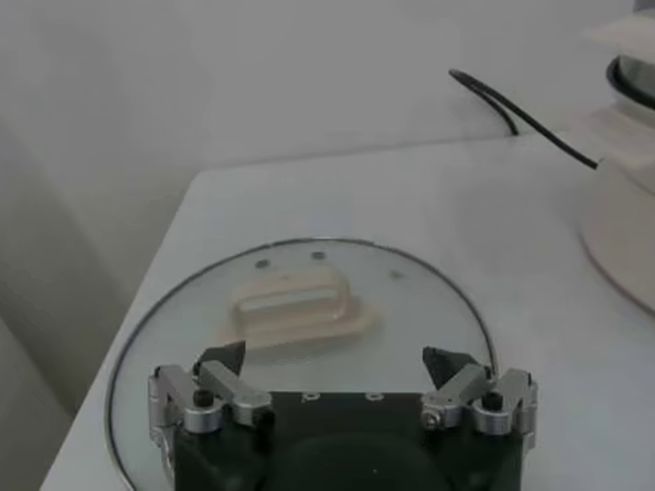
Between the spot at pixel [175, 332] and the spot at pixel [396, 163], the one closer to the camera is the spot at pixel [175, 332].
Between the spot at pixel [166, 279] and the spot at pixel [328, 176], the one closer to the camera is the spot at pixel [166, 279].
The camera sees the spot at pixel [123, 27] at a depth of 521 millimeters.
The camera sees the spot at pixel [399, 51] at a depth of 553 millimeters.
